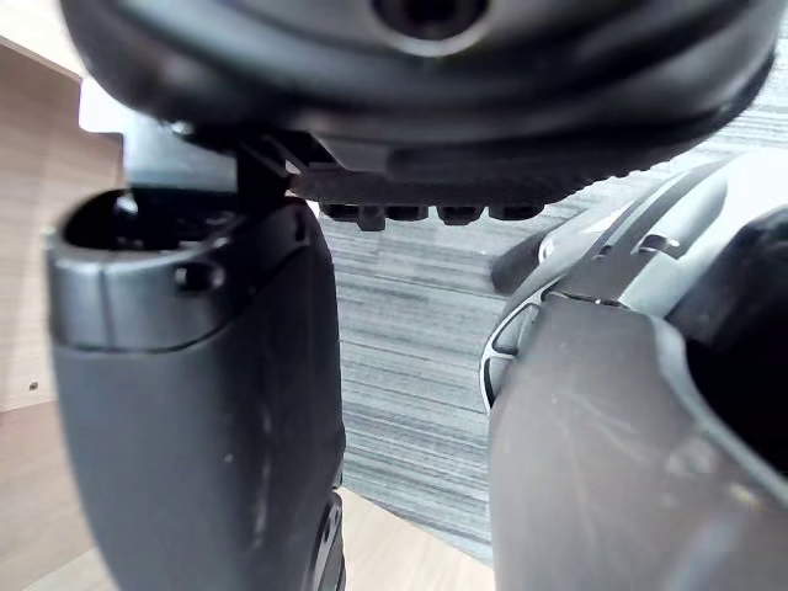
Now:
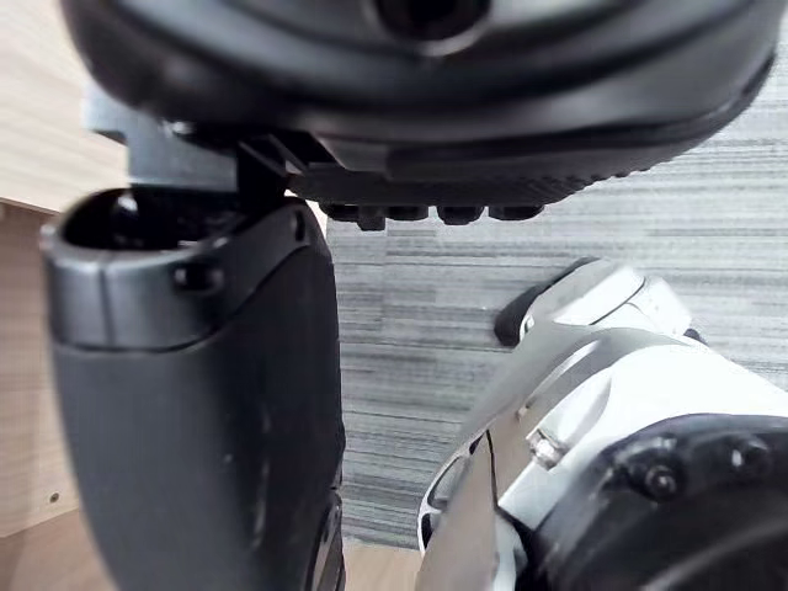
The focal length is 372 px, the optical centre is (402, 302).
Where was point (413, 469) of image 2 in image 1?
[392, 401]
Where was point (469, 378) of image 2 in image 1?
[459, 320]
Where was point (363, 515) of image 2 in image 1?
hidden
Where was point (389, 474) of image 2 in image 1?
[368, 404]
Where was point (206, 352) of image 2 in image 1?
on the gripper
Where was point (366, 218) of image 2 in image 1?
on the gripper
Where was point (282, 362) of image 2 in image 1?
on the gripper
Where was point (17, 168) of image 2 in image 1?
out of view
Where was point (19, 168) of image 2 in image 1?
out of view
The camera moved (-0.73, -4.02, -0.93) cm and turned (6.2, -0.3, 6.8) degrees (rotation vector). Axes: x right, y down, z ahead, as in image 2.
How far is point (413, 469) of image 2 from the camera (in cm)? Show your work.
In image 1: (392, 401)
Lens distortion: small
Corrected for the turn = (392, 401) rotated by (-6.2, 0.3, -6.8) degrees = (408, 446)
Shift in y = 446 - 469 = -23 px
Pixels from centre = 446 - 302 = 144 px
Depth = (focal length * move down - pixels from centre * move ahead) / shift = (372 * (-4.02) - 144 * (-0.93)) / (-23) = (-1495.44 - (-133.92)) / (-23) = -1361.52 / (-23) = 59.2 cm
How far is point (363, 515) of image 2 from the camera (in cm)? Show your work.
In image 1: hidden, so can't triangulate
Depth ≈ 61.4 cm
